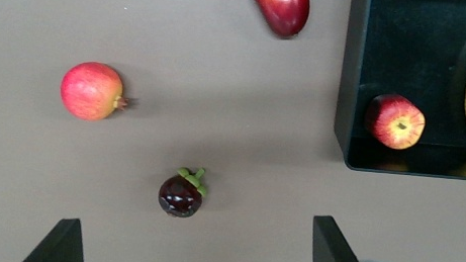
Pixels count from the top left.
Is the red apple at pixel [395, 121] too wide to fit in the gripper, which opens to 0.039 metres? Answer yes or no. yes
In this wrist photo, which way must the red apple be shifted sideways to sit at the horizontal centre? left
